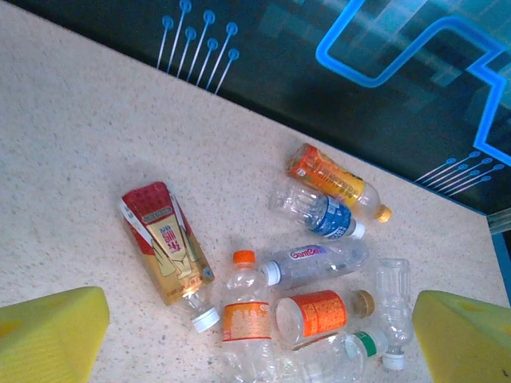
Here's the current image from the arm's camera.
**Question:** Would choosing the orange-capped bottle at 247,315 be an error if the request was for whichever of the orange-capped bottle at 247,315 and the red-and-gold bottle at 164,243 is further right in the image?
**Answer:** no

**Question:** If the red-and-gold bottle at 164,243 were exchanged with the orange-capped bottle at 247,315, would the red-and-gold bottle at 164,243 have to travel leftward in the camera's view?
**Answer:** no

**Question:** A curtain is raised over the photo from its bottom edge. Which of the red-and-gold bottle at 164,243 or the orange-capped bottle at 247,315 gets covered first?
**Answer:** the orange-capped bottle

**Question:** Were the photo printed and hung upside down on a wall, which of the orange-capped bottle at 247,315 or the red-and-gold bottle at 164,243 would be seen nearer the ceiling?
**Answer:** the orange-capped bottle

